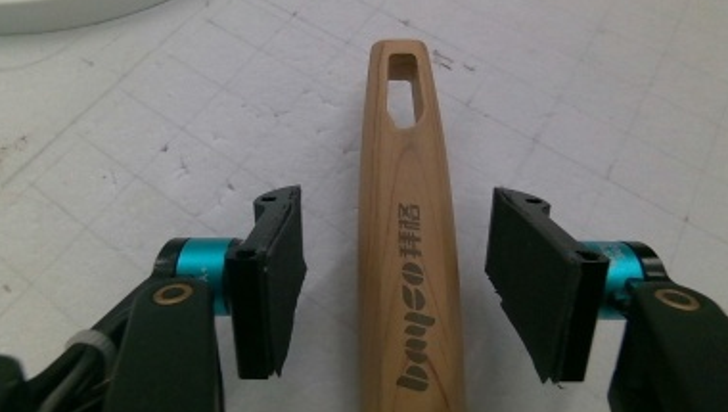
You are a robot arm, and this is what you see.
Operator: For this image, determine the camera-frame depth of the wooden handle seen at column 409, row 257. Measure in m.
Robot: 0.092
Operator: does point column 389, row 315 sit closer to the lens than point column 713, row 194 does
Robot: yes
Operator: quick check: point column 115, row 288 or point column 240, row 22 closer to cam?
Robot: point column 115, row 288
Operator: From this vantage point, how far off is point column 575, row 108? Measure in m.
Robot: 0.137
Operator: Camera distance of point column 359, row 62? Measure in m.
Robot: 0.142
